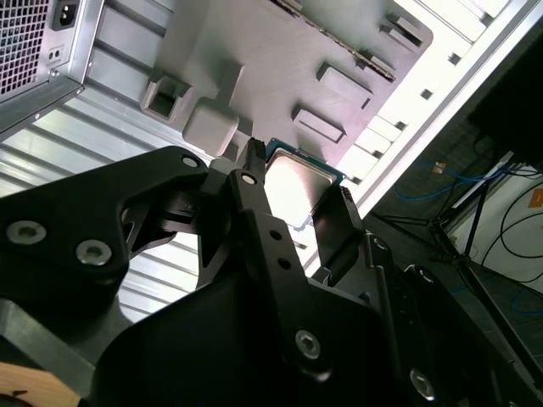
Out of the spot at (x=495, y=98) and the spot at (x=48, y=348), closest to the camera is the spot at (x=48, y=348).
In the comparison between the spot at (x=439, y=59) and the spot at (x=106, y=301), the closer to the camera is the spot at (x=106, y=301).
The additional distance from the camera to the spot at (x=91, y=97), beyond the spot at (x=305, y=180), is 18.8 cm.
